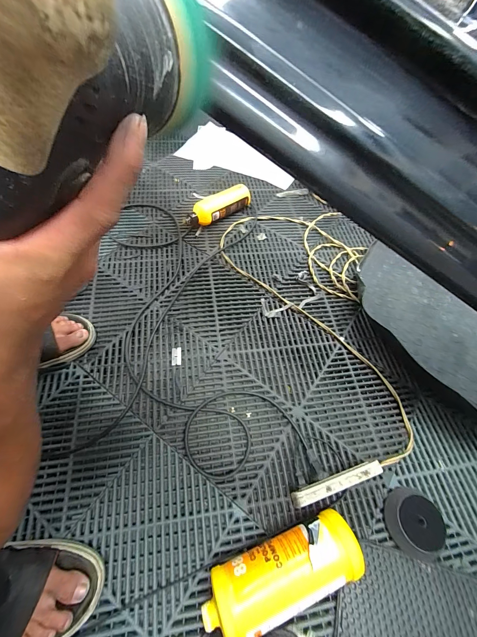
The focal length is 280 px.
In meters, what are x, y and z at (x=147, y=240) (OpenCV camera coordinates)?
(-0.240, -0.206, 0.736)

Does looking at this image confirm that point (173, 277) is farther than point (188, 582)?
Yes

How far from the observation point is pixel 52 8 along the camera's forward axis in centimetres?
6.5

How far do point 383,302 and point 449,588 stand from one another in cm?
50.8

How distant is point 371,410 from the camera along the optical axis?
1.817ft

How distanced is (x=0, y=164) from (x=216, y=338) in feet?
1.722

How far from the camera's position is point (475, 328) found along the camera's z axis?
640 mm

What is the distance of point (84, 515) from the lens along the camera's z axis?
0.439m

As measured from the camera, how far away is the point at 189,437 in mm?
514

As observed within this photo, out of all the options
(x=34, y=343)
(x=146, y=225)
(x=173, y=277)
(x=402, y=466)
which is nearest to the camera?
(x=34, y=343)

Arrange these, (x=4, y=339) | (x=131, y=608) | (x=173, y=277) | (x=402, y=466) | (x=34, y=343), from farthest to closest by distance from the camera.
(x=173, y=277) > (x=402, y=466) > (x=131, y=608) > (x=34, y=343) > (x=4, y=339)

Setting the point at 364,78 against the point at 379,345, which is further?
the point at 379,345

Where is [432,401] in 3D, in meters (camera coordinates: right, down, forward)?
(0.394, 0.168, 0.564)

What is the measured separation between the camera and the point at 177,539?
0.436m

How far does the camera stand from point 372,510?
464 millimetres

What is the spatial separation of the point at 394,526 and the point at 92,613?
0.456 metres

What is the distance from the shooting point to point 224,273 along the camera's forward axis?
0.702 m

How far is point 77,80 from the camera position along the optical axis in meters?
0.081

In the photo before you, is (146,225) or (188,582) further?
(146,225)

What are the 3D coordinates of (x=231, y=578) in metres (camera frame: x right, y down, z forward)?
(-0.009, 0.339, 0.363)

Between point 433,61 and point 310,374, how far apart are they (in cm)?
50.7

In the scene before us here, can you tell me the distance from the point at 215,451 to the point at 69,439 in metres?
0.258

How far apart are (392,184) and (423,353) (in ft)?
1.799
